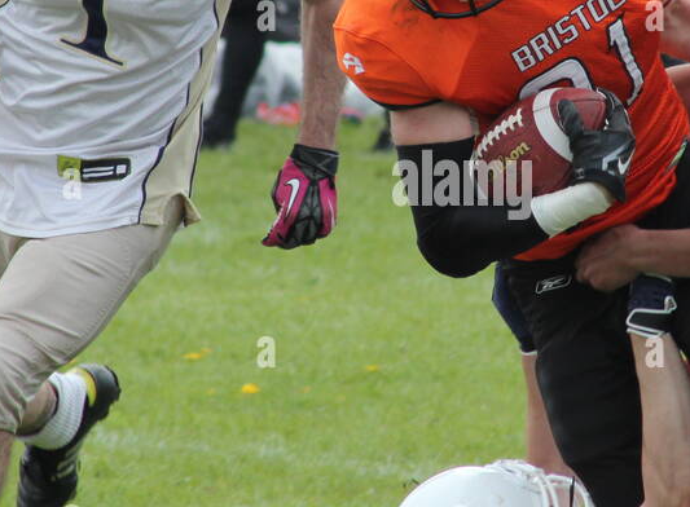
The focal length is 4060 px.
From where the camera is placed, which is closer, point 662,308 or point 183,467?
point 662,308

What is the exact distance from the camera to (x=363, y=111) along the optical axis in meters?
19.8

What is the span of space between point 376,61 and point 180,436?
3.63 metres

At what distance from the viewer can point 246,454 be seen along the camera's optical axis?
10.2 metres

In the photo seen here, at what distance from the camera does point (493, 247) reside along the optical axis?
682 centimetres

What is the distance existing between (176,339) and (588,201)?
5.69m

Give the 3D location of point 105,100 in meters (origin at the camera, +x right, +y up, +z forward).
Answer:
(-0.48, 0.31, 8.14)

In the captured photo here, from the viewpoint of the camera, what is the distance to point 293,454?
33.4ft

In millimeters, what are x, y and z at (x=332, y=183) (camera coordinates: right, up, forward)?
(-27, 145, 8348)

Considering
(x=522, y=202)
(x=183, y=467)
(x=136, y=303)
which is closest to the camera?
(x=522, y=202)

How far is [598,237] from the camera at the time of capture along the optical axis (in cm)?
713

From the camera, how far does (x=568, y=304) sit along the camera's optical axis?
7382 millimetres

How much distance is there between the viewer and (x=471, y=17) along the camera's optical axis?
6.91 metres

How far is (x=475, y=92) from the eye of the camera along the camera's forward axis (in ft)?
22.9

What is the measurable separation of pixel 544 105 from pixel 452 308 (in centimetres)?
628

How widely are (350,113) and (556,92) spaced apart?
12.7 metres

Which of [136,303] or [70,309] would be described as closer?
[70,309]

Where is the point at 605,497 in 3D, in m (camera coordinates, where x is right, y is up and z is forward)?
(0.48, -0.45, 7.42)

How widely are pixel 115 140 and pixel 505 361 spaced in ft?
12.6

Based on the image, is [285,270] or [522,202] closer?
[522,202]

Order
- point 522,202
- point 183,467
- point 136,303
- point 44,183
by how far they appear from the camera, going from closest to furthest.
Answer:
point 522,202
point 44,183
point 183,467
point 136,303

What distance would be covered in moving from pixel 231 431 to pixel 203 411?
327mm

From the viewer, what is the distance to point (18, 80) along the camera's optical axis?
323 inches
